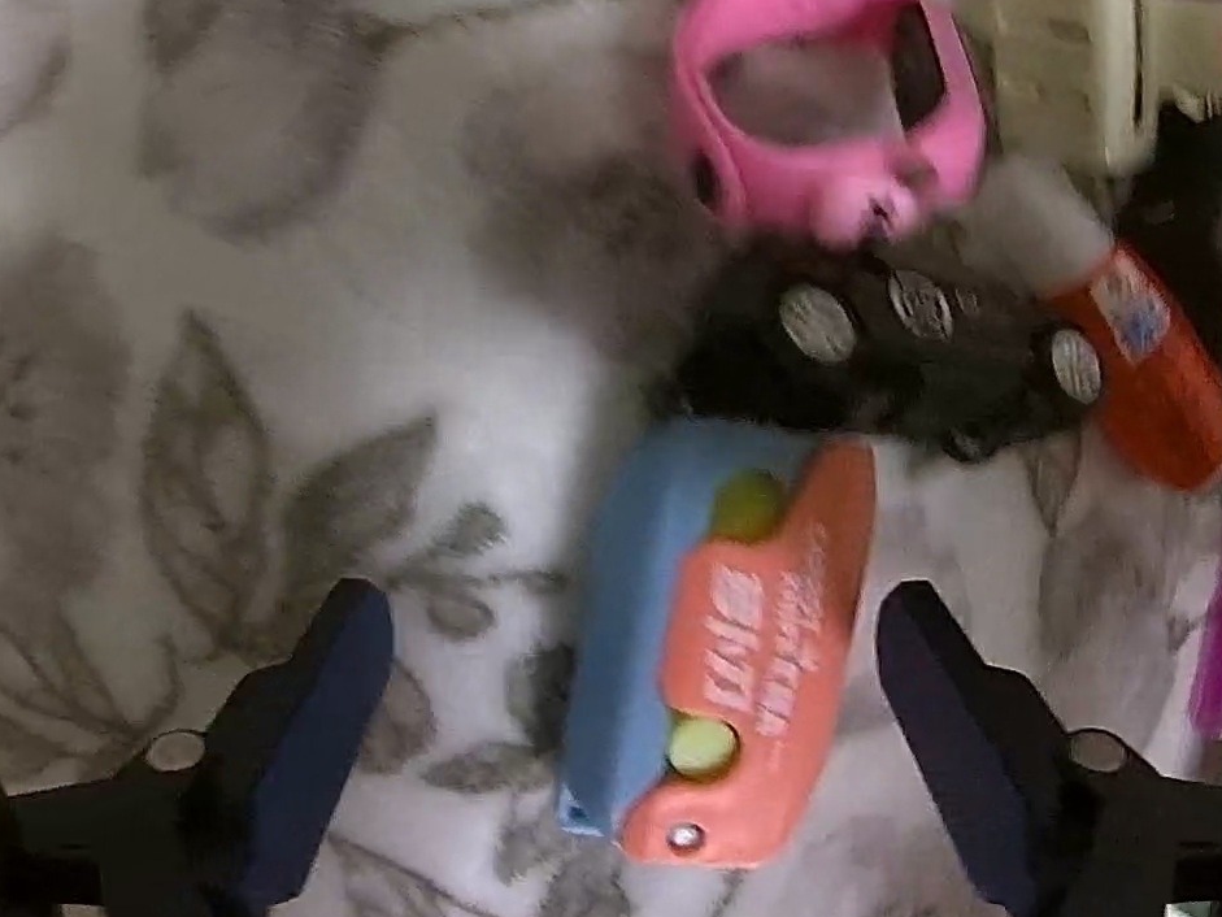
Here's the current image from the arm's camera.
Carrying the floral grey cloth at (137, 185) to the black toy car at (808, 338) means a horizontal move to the right in the frame.
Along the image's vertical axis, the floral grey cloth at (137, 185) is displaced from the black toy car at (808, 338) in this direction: up.
